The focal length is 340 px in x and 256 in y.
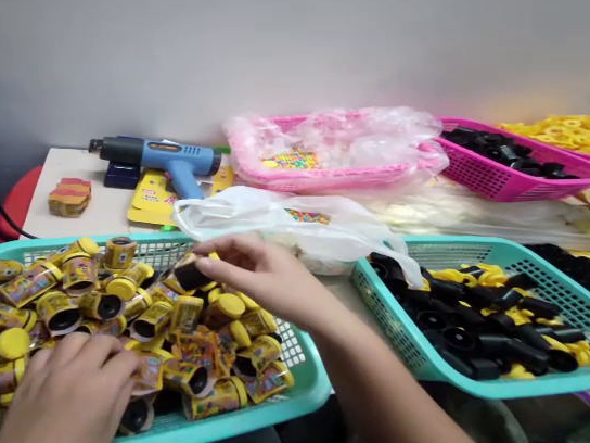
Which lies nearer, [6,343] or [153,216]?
[6,343]

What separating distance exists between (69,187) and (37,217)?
8.2 centimetres

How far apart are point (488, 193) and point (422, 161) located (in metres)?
0.193

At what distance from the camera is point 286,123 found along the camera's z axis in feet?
2.482

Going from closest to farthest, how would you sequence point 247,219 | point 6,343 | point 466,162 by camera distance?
point 6,343 < point 247,219 < point 466,162

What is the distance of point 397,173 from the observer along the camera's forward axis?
63.2cm

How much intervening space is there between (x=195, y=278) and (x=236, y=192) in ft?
0.790

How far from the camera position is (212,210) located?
460mm

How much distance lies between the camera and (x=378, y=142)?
2.314ft

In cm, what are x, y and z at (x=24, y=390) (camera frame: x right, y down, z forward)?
(-18.8, 15.8, 22.4)

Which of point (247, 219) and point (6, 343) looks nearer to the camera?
point (6, 343)

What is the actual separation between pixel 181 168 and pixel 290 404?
0.449m

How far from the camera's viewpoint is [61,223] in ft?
1.635

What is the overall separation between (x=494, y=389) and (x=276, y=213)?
33.5 cm

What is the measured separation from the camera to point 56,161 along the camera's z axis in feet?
1.911

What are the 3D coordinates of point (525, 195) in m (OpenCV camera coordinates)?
(0.404, -0.073, 0.758)

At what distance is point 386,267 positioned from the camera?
59.5cm

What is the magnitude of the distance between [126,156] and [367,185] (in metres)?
0.433

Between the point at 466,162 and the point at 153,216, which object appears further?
the point at 466,162

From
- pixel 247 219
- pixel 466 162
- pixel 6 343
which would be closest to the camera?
pixel 6 343

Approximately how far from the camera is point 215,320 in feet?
1.253

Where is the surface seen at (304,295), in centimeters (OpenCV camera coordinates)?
(0.4, 6.9, 27.4)

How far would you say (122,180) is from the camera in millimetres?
572
